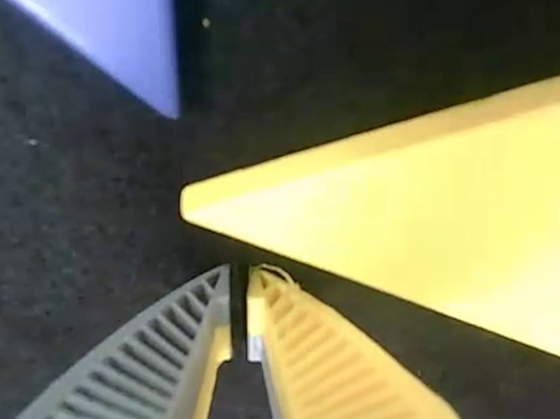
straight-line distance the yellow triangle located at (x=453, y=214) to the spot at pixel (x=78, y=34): 2.6 in.
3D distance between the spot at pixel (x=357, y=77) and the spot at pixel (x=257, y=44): 0.6 in.
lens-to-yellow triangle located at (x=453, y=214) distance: 4.1 in.
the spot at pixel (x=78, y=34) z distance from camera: 3.1 in.
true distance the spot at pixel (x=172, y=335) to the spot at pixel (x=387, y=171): 1.8 in.
